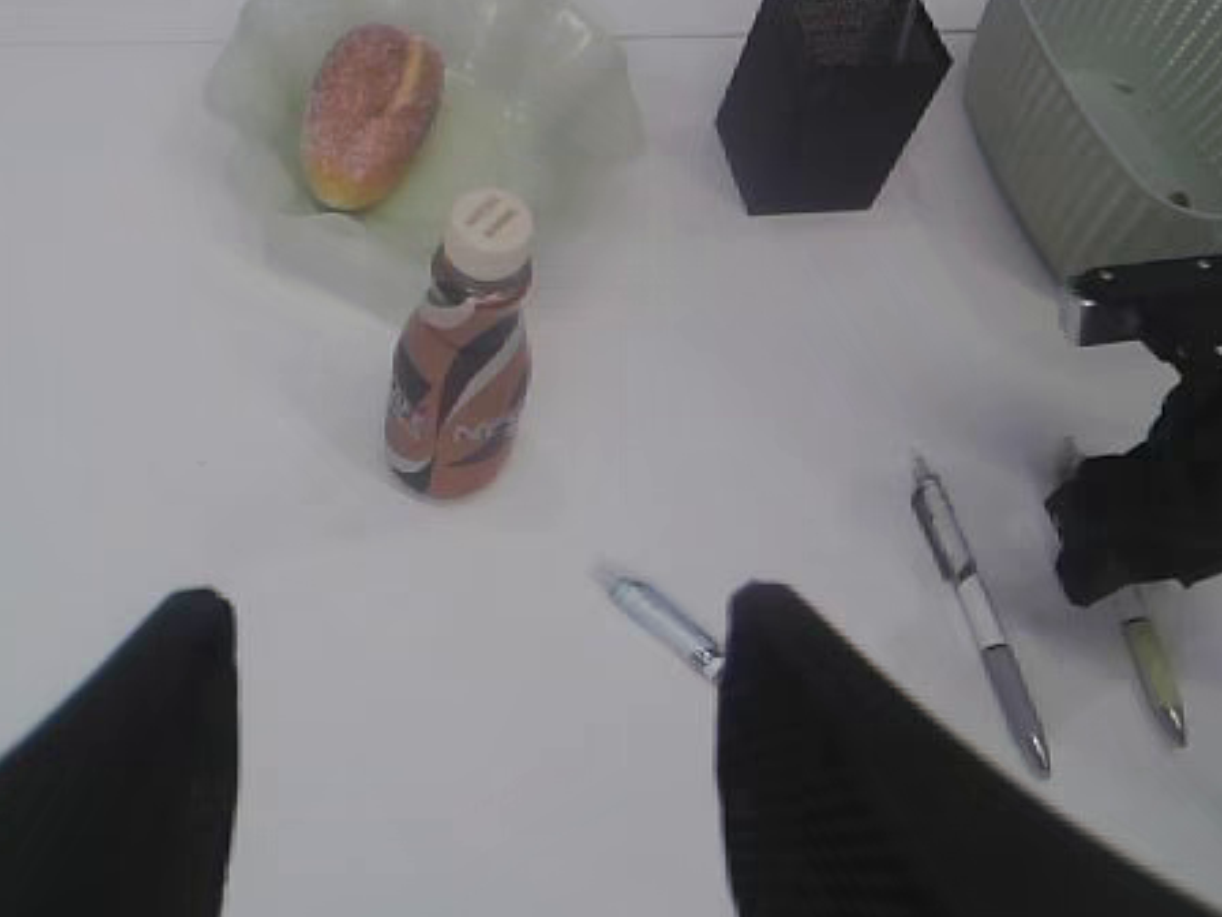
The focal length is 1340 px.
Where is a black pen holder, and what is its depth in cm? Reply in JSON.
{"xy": [838, 75], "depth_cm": 63.5}
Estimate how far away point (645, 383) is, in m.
0.647
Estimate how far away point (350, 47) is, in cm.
67.2
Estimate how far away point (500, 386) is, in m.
0.532
